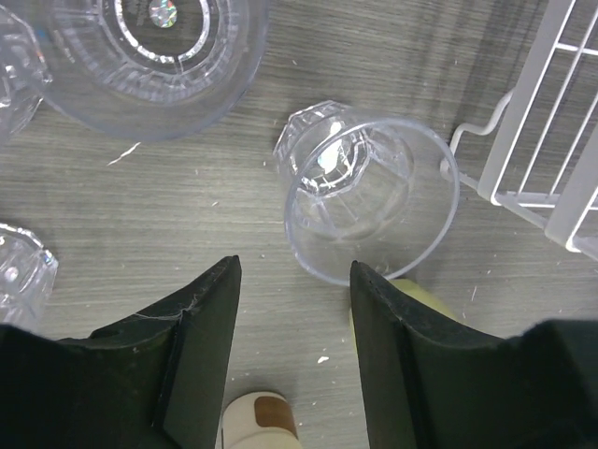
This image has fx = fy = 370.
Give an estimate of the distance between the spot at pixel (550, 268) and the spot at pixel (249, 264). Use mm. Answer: 289 mm
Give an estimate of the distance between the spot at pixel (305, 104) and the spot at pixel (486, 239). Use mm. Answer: 198 mm
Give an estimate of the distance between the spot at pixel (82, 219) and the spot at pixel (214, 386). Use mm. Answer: 174 mm
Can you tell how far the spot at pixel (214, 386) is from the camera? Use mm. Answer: It's 105 mm away.
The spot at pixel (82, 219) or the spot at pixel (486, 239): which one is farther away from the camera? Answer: The spot at pixel (486, 239) is the farther one.
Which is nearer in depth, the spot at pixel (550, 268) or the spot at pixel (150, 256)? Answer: The spot at pixel (150, 256).
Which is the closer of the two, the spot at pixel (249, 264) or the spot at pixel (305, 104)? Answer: The spot at pixel (305, 104) is closer.
